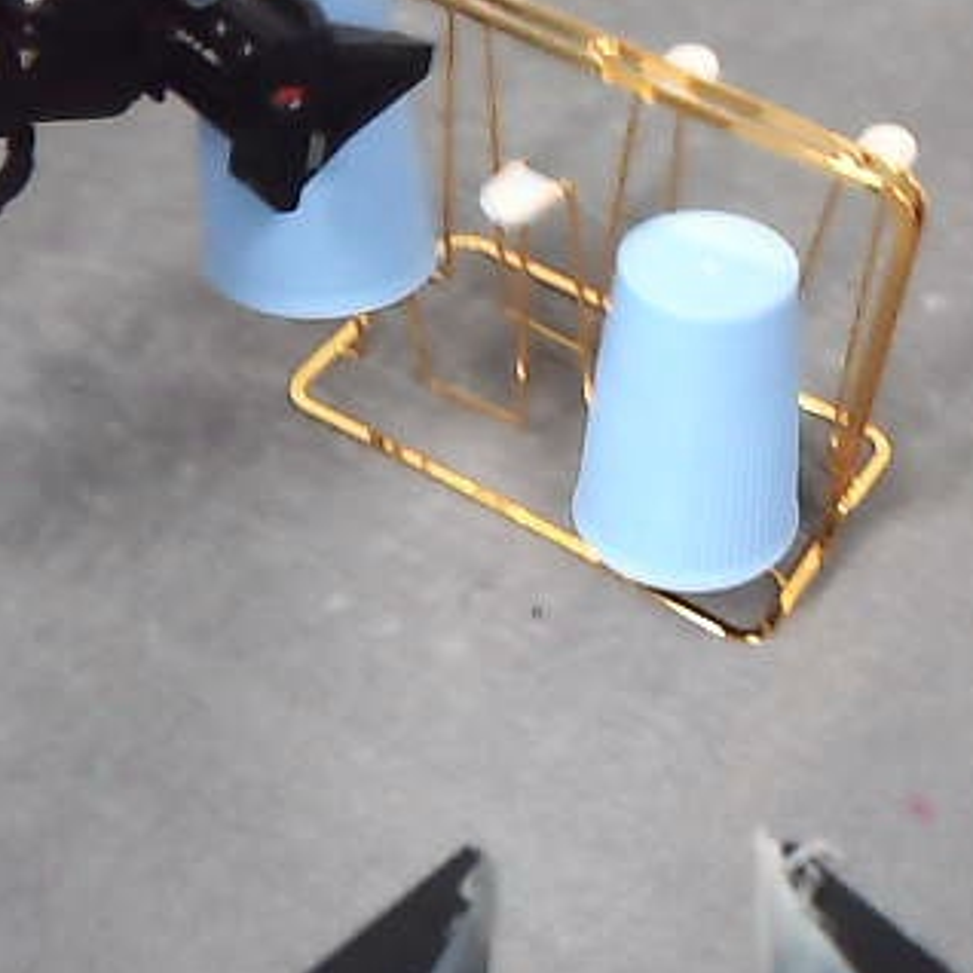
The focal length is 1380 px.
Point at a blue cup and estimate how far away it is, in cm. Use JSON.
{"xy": [683, 503], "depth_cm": 45.3}
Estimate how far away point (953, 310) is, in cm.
63.1
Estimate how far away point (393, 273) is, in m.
0.47
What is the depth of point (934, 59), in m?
0.74
